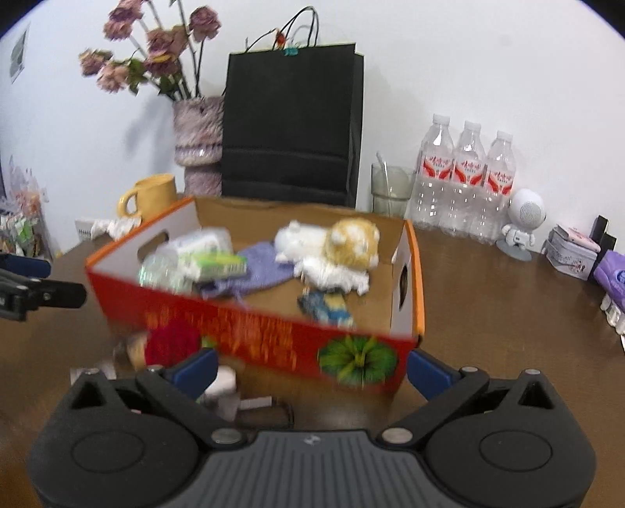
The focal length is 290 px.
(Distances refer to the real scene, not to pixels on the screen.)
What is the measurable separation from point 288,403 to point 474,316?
242mm

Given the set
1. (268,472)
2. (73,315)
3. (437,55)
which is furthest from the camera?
(437,55)

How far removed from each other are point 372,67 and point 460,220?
1.133 ft

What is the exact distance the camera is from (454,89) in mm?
412

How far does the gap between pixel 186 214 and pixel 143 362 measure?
25.9 centimetres

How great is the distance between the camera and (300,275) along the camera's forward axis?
13.36 inches

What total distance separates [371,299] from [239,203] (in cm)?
23.5

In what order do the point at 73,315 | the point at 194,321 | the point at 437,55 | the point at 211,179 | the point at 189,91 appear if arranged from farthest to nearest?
the point at 211,179, the point at 189,91, the point at 437,55, the point at 73,315, the point at 194,321

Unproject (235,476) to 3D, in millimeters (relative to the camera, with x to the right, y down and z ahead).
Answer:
(-14, 36, 43)

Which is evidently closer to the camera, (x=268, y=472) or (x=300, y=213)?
(x=268, y=472)

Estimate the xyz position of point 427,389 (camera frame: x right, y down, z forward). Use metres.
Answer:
(0.047, 0.044, 0.107)

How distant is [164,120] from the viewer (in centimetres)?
62.9

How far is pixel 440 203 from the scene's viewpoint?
0.498 m

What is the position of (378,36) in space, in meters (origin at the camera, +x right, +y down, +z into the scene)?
(0.124, -0.467, 0.400)

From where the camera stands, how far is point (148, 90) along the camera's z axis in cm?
59.1

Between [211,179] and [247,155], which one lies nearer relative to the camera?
[247,155]

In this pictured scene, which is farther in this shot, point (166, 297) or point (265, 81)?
point (265, 81)

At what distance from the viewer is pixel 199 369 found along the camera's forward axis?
0.107 m

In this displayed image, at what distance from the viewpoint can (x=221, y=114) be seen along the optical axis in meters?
0.505

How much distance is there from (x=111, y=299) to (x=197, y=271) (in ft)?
0.326

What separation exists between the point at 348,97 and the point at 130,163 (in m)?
0.729

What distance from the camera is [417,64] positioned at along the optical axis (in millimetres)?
409

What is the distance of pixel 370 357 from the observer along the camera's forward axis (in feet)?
0.656
